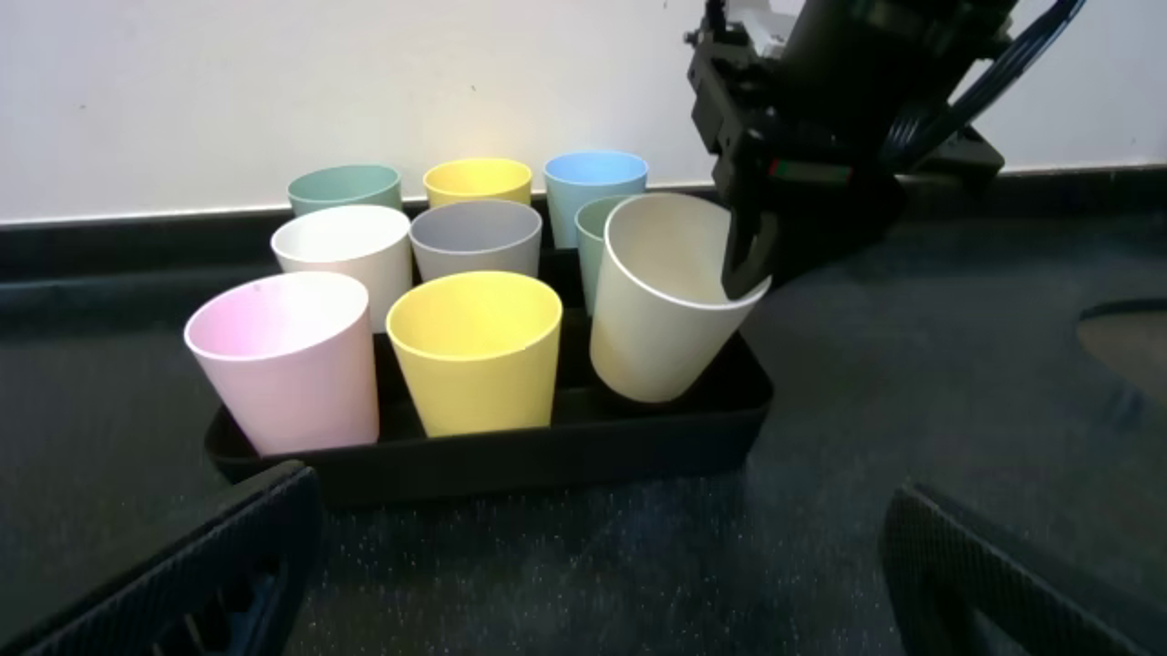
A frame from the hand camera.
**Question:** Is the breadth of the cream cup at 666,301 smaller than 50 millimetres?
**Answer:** No

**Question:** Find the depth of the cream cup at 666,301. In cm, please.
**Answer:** 24.1 centimetres

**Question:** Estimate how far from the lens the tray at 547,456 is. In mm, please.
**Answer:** 269 millimetres

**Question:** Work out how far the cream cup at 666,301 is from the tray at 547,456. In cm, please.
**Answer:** 9.0 centimetres

